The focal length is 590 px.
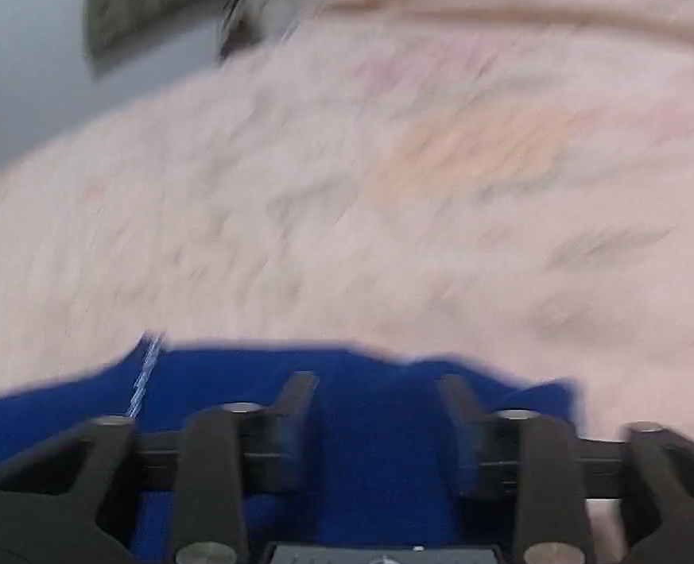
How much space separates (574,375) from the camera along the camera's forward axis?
0.164 m

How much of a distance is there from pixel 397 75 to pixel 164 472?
13.42 inches

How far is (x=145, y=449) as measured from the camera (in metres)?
0.088

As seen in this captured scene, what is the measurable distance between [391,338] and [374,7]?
1.304 feet

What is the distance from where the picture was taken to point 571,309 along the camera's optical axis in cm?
18.2

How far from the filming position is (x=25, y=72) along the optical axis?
4.010ft

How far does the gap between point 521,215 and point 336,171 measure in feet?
0.384

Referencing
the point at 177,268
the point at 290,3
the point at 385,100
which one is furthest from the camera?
the point at 290,3

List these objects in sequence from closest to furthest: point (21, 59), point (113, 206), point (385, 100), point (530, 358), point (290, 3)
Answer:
1. point (530, 358)
2. point (385, 100)
3. point (113, 206)
4. point (290, 3)
5. point (21, 59)

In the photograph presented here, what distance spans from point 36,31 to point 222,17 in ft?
1.506

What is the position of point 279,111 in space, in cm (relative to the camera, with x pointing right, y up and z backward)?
(-4.9, 12.2, -41.1)

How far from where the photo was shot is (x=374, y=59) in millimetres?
419

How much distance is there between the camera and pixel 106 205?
1.328 ft

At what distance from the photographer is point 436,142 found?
29.2 cm

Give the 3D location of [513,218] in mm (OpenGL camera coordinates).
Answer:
(66, 25, -226)

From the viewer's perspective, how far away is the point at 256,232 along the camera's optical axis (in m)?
0.296

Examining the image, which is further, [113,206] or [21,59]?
[21,59]

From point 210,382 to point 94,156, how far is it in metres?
0.373

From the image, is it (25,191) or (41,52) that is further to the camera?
(41,52)

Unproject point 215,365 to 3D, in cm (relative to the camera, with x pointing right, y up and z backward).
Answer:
(-5.2, -3.3, -22.7)

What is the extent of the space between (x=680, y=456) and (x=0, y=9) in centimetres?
151.9

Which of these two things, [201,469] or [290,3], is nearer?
[201,469]

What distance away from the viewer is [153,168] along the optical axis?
42.2 cm
